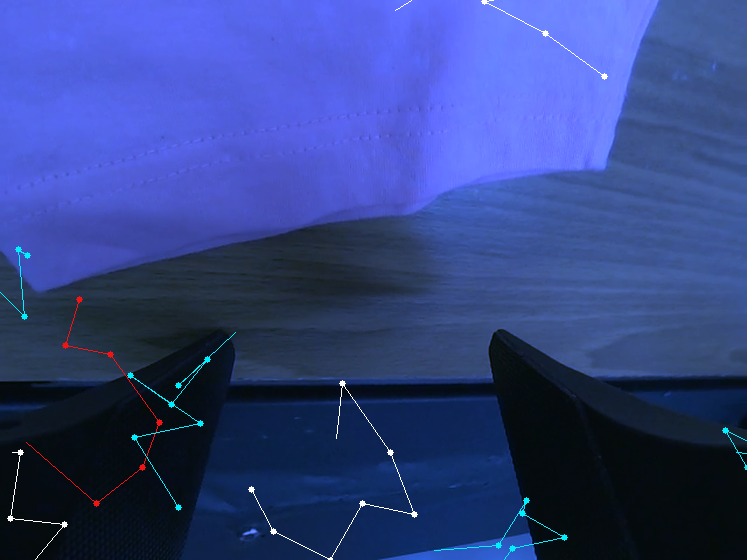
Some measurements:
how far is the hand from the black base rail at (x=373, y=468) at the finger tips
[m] ~0.091 metres.
